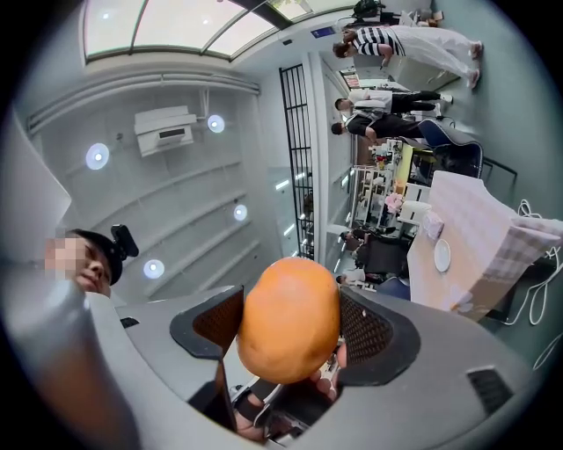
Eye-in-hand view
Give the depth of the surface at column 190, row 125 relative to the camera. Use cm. 276.0 cm or so.
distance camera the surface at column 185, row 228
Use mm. It's about 3671 mm away.
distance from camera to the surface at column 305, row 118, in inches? Estimated at 123.8 in.
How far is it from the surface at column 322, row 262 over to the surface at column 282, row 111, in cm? Straight line: 551.0 cm.
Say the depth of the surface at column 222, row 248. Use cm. Around 483.5 cm.
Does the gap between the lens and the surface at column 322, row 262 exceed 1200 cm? nope
